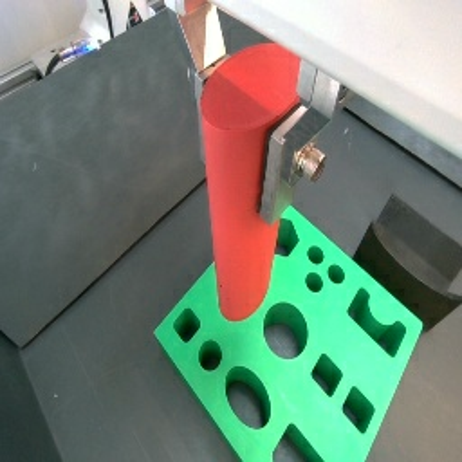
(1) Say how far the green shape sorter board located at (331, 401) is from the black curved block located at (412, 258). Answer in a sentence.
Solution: The green shape sorter board located at (331, 401) and the black curved block located at (412, 258) are 22.8 centimetres apart.
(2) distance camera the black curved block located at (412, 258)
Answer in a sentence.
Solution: As far as I can tell, the black curved block located at (412, 258) is 41.5 centimetres from the camera.
